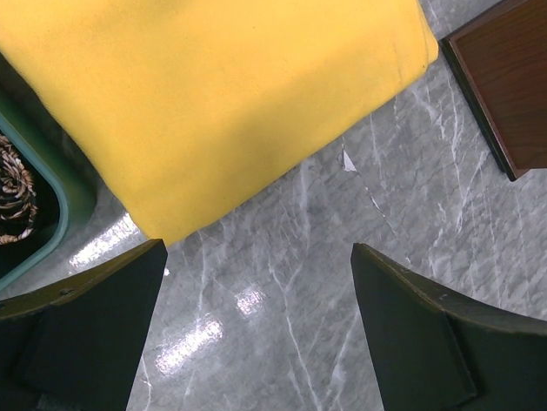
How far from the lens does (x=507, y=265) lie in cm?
33.7

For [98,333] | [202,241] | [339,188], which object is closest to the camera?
[98,333]

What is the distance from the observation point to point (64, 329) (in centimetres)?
7.8

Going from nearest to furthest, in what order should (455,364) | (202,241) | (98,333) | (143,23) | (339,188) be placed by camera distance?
(455,364) < (98,333) < (143,23) < (202,241) < (339,188)

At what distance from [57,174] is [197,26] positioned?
135 mm

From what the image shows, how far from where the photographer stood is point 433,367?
0.07 metres

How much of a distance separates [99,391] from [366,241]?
0.814ft

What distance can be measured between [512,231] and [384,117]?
177 millimetres

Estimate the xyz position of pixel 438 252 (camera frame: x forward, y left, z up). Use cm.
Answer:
(32.0, -15.6, -4.4)

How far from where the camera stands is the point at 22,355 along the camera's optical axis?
0.07 m

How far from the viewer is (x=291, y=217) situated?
28.7 cm

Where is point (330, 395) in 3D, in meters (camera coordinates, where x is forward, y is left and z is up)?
(0.307, -0.052, -0.173)

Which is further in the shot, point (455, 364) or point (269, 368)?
point (269, 368)

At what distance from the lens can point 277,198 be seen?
284mm

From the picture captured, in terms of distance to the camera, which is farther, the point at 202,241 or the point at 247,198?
the point at 202,241

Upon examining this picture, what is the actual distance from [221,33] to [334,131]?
0.355ft

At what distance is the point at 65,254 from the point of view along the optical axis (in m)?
0.25

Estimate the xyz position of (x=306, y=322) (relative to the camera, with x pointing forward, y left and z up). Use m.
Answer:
(0.297, -0.029, -0.102)

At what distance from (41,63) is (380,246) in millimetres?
287

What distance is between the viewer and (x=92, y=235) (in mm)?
255

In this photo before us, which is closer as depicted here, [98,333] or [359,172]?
[98,333]

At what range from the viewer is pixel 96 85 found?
217 mm

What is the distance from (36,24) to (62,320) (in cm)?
20.5
